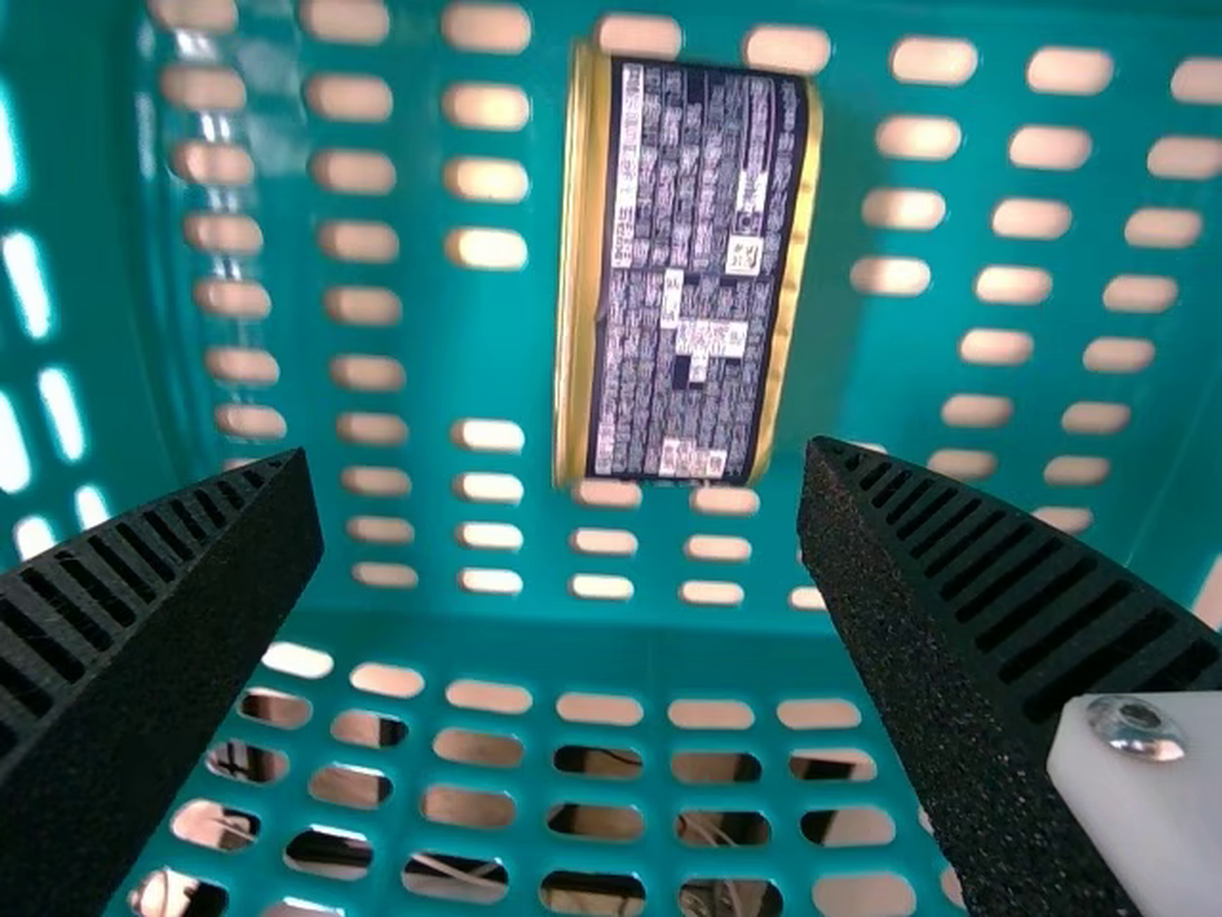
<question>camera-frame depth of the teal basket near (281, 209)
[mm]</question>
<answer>The camera is 200 millimeters from the teal basket near (281, 209).</answer>
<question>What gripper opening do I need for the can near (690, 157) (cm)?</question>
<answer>My estimate is 5.0 centimeters.</answer>
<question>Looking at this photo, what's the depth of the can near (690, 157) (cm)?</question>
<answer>Close to 14.6 centimeters.</answer>
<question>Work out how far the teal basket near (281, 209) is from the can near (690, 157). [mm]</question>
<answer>Around 118 millimeters, point to point.</answer>
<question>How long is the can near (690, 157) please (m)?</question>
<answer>About 0.086 meters, I think.</answer>
